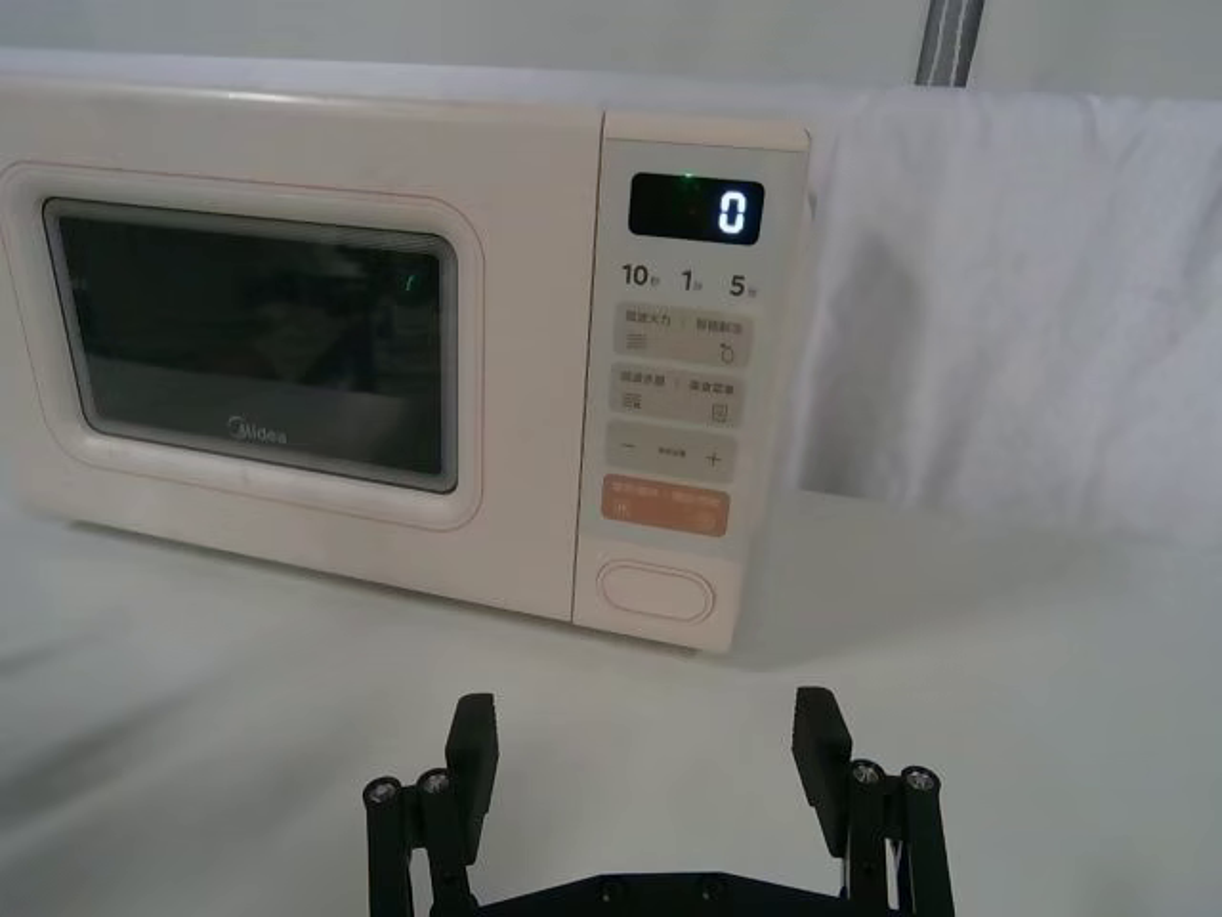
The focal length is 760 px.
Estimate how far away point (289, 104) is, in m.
0.314
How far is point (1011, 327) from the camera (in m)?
0.600
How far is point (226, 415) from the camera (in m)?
0.392
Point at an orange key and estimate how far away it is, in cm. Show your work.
Pixel: (669, 511)
Edge pixels: (601, 494), (725, 515)
Size in pixels = sqrt((725 - 601)^2 + (515 - 494)^2) = 126 px
True size ≈ 5.8 cm
Depth = focal length * true size / size in pixels = 760 * 5.8 / 126 = 35.0 cm
